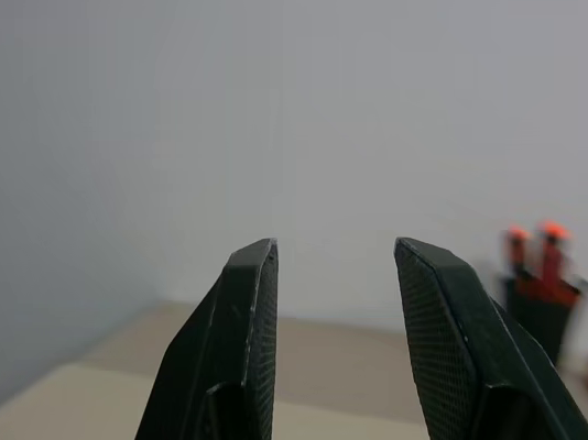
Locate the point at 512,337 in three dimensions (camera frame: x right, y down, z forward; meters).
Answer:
(0.032, 0.017, 0.064)

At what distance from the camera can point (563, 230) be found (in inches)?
21.28

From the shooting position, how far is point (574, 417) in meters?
0.058

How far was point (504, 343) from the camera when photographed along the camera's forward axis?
6.3cm

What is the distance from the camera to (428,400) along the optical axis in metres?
0.079

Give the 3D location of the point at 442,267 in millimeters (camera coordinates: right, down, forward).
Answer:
(26, 9, 78)

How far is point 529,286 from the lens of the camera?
0.461 meters

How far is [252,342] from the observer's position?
0.216 ft

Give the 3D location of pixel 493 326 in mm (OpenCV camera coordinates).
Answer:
(30, 16, 66)

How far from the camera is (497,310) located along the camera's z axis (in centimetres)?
6.8

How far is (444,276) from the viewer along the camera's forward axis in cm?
7.6

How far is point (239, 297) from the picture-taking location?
0.239 feet
